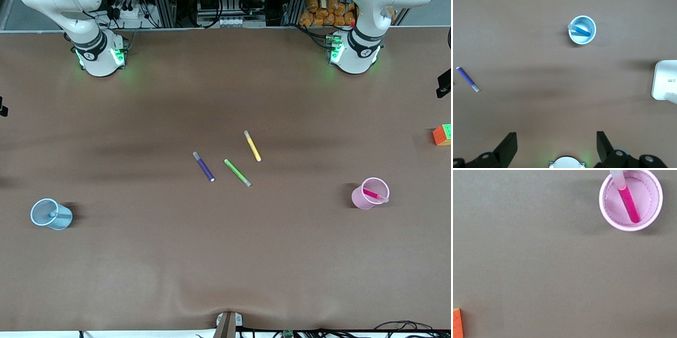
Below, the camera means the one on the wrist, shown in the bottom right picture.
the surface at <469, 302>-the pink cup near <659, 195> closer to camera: the pink cup near <659, 195>
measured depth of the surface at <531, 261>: 617 millimeters
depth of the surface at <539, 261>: 615 millimeters
